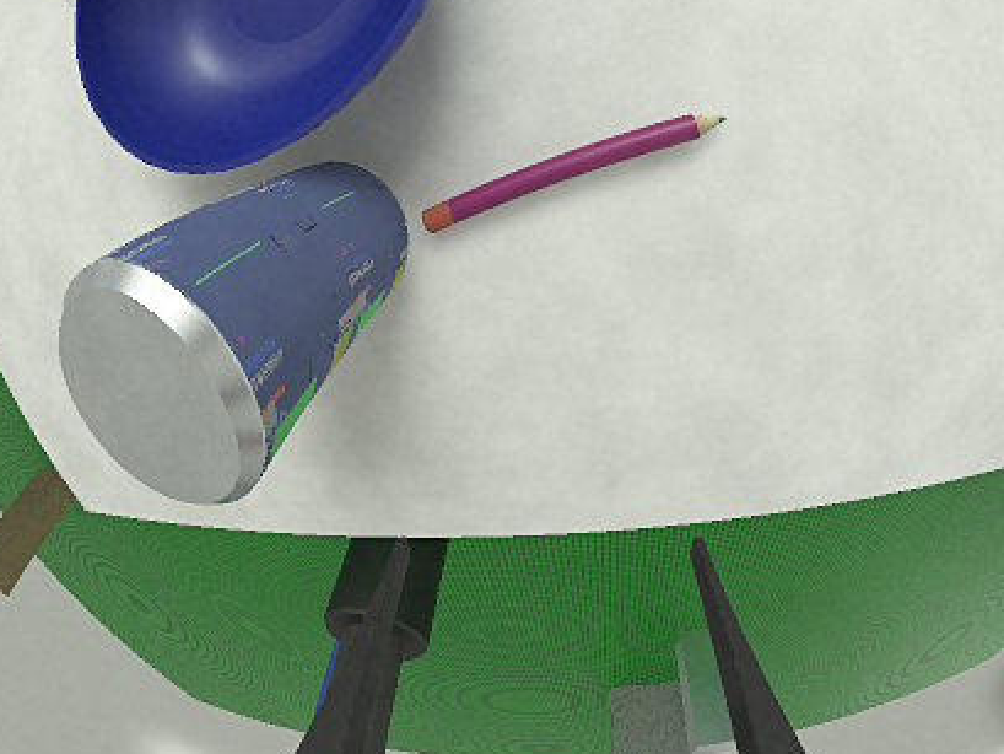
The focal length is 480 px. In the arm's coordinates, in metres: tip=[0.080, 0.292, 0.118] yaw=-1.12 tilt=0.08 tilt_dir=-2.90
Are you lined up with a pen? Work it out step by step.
Pen: at (568, 168)
Where the gripper would land: (554, 341)
Gap right in the picture ≈ 0.004 m
Gap up in the picture ≈ 0.076 m
Picture right, in the arm's axes = (cos(yaw), sin(yaw)) = (cos(-1.12), sin(-1.12)) = (0.436, -0.900)
Picture up, in the arm's axes = (-sin(yaw), cos(yaw)) = (0.900, 0.436)
Move = gap right × picture right + gap up × picture up = 0.004 × (0.436, -0.900) + 0.076 × (0.900, 0.436) = (0.070, 0.030) m
New position = tip + move = (0.080, 0.292) + (0.070, 0.030) = (0.150, 0.322) m
Length of the move = √(0.070² + 0.030²) = 0.076 m
Lined up (within 0.02 m)? 0.076 ≥ 0.02, so no
